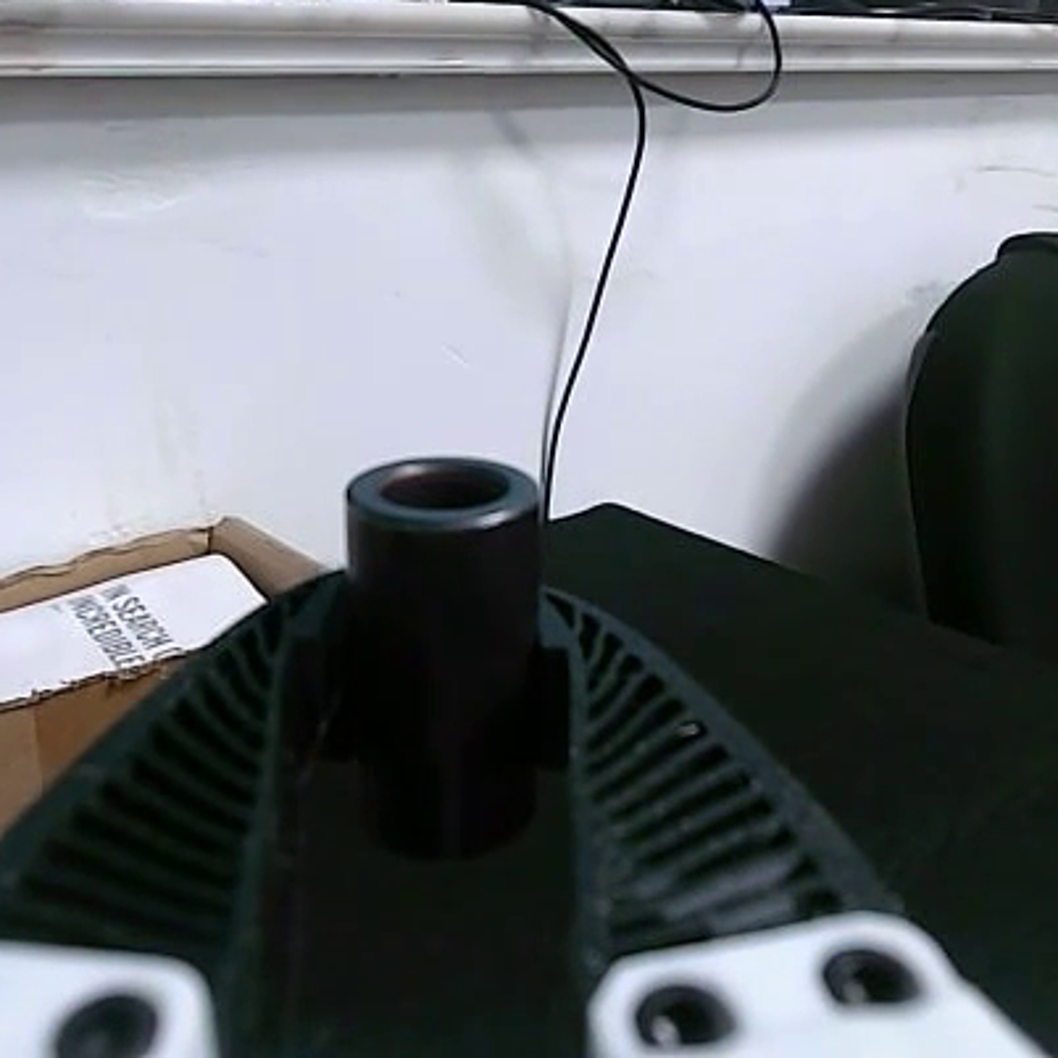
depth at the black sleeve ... 4.5in
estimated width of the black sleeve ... 0.8in
